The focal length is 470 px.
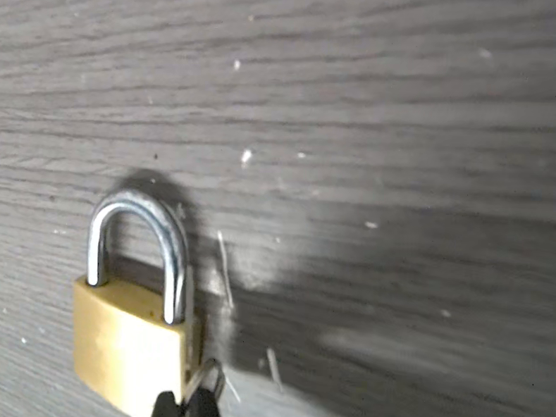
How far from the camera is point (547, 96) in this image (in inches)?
2.99

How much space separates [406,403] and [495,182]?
0.042 meters

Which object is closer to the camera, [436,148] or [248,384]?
[436,148]

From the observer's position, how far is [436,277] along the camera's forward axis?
9.0 cm

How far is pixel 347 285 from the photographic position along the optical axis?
0.097m

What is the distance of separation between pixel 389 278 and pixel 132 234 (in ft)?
0.197

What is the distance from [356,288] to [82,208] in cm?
7.1

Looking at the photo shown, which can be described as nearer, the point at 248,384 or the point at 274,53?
the point at 274,53

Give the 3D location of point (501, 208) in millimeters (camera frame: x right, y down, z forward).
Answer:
(33, -1, 83)

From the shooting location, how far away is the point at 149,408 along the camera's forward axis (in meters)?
0.113

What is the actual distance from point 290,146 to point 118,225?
51 millimetres

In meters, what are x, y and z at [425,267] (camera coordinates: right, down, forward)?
(0.024, 0.009, 0.090)

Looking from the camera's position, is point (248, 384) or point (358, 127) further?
point (248, 384)

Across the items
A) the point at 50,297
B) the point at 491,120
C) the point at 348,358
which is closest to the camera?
the point at 491,120

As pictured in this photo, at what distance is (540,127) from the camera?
7.7cm

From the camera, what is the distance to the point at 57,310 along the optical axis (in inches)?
5.32

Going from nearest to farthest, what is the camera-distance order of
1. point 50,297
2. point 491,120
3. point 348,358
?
point 491,120 < point 348,358 < point 50,297

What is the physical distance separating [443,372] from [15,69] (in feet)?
0.391

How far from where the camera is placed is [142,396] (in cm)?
11.3

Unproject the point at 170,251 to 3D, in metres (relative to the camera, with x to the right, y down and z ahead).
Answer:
(-0.025, 0.009, 0.106)

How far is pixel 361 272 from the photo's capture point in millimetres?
95

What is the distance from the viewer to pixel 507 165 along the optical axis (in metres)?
0.081

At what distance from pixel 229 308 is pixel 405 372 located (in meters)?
0.036
